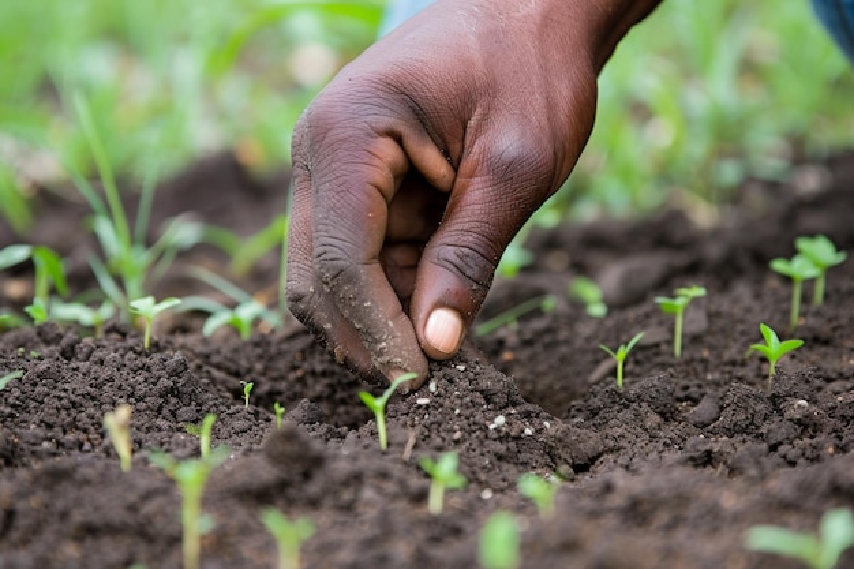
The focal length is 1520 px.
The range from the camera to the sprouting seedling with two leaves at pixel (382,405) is 46 centimetres.
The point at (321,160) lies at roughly 51 centimetres from the camera.
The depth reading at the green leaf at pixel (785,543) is 38 centimetres.
